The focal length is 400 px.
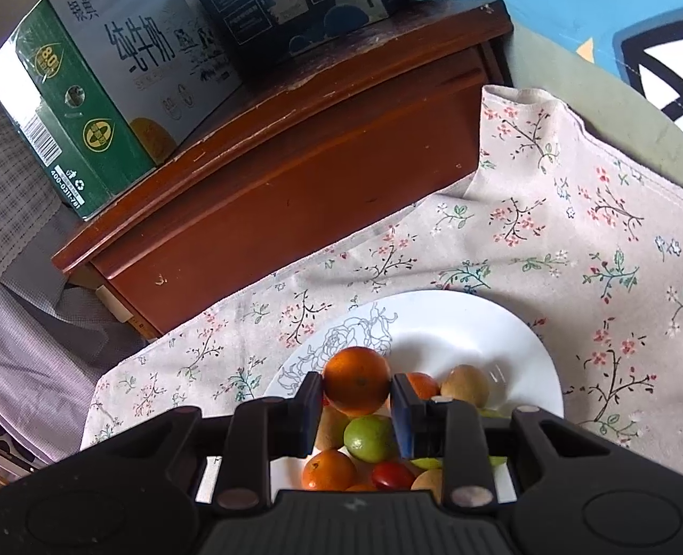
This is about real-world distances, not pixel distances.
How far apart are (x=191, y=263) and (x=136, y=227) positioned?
67mm

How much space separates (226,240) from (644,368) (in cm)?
34.8

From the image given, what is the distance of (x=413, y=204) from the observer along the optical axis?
1.168 ft

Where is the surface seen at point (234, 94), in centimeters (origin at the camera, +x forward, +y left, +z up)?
(44.9, 13.5, 22.9)

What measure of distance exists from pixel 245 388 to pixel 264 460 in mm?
262

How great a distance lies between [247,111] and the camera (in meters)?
0.28

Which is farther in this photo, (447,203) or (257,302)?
(257,302)

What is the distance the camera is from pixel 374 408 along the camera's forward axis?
0.443ft

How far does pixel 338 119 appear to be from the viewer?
30.2 cm

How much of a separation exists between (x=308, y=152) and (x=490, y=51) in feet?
0.58

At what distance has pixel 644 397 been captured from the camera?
16.1 centimetres

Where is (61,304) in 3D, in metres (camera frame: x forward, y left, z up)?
(0.498, 0.429, -0.038)

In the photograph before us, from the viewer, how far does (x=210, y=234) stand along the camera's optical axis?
356mm

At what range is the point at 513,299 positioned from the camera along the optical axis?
24.8 cm

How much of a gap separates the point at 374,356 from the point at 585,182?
0.19m

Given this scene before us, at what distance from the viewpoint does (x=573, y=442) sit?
6.8 cm

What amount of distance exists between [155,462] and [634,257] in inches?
10.39

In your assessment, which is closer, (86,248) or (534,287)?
(534,287)

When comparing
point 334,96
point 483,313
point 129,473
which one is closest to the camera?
point 129,473

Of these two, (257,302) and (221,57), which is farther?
(221,57)

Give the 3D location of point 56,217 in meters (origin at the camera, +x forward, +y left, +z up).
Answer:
(0.568, 0.506, 0.110)

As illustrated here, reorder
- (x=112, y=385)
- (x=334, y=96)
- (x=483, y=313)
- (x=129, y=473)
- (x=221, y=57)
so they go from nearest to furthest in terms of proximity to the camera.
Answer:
(x=129, y=473) → (x=483, y=313) → (x=334, y=96) → (x=112, y=385) → (x=221, y=57)

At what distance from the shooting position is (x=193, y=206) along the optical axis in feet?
1.10
